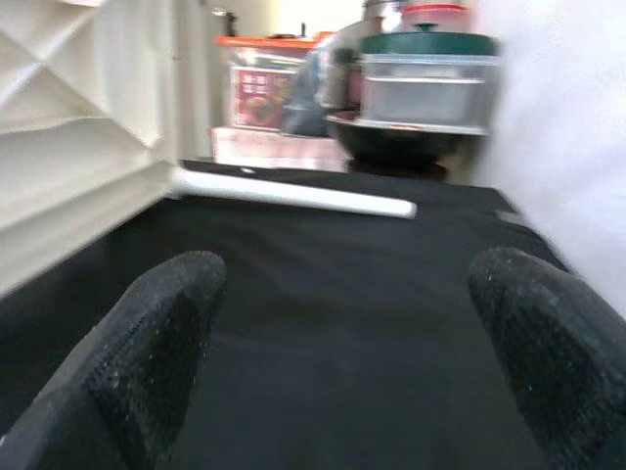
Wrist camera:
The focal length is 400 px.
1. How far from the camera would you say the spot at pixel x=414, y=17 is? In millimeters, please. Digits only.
1043
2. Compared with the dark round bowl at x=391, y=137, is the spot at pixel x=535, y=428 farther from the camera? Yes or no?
No.
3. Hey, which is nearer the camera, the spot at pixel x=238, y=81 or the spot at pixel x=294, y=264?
spot at pixel x=294, y=264
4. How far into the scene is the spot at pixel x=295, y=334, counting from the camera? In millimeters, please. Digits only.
302
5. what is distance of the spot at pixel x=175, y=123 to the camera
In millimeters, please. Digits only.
512
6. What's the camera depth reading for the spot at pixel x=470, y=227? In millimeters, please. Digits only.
536
